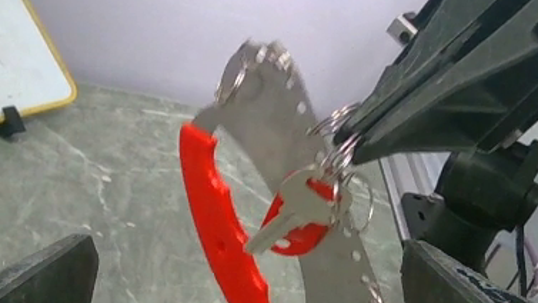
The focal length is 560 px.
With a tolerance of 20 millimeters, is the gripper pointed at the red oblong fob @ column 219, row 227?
no

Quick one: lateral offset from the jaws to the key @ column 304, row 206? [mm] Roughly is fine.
right by 11 millimeters

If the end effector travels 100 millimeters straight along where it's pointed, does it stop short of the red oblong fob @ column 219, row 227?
no

